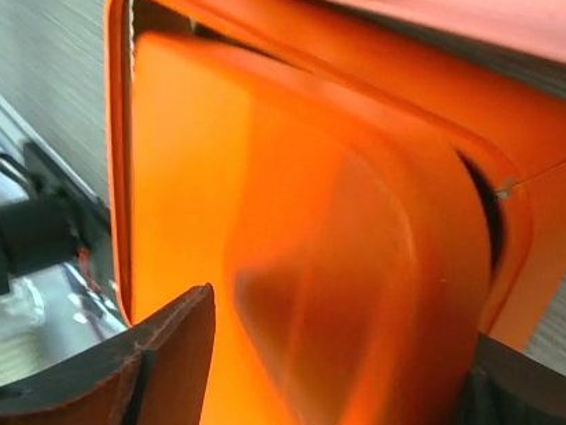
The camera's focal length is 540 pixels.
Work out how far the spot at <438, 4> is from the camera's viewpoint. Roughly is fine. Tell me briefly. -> Estimated at 17 cm.
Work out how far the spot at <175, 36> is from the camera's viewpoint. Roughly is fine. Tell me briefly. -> Estimated at 18 cm.
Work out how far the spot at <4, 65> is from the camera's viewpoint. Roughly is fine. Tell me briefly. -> Estimated at 51 cm.
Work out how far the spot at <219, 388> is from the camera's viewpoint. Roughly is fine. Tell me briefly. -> Estimated at 17 cm.
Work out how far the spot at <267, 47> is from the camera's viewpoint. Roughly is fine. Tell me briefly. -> Estimated at 15 cm.
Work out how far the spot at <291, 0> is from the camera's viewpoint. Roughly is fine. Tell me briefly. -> Estimated at 20 cm.
